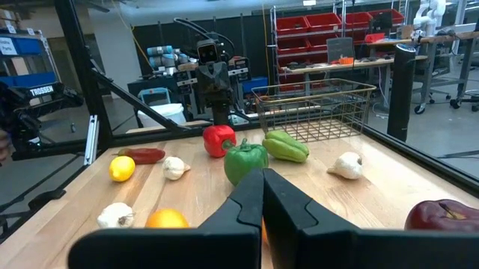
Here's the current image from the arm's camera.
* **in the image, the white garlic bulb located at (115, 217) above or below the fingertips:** below
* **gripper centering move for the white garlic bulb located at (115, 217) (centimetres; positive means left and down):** 19.3, 17.8
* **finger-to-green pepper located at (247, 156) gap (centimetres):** 29.8
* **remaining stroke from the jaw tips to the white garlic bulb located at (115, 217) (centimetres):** 18.8
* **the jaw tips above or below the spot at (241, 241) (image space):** above
